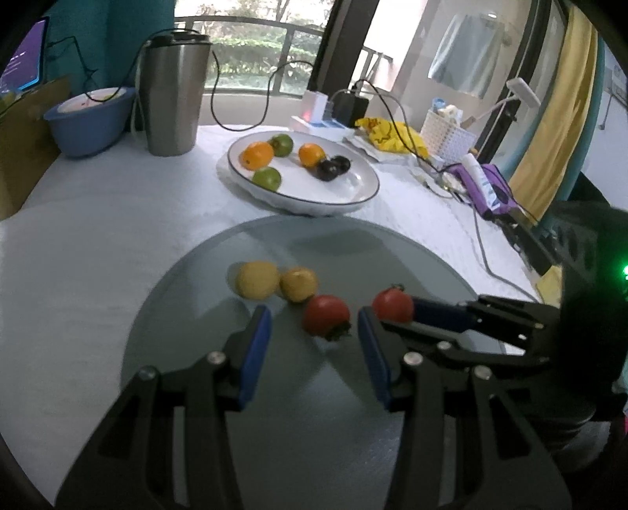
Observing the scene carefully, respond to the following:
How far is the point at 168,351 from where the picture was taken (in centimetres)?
11.3

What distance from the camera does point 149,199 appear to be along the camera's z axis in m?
0.193

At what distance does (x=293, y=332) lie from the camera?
14.6 centimetres

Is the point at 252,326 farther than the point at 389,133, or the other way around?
the point at 389,133

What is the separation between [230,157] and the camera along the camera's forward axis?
0.229m

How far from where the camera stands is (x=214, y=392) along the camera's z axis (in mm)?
61

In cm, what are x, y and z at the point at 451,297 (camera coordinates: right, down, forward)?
(13.6, 4.3, 20.3)

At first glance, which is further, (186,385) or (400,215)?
(400,215)

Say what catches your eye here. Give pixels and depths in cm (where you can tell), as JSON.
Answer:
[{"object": "round glass disc", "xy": [392, 255]}, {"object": "yellow fruits", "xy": [257, 279], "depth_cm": 14.0}]

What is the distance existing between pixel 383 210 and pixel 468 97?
1.511 m

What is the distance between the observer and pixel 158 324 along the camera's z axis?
0.399ft

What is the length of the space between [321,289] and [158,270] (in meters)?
0.122

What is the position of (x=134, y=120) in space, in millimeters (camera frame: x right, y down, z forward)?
(-224, -167, 206)

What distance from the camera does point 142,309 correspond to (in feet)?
0.407

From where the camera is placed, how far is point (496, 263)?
273mm

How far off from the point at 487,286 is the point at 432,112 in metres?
0.402

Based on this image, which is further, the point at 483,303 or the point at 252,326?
the point at 483,303

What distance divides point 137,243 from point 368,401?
8.02 inches
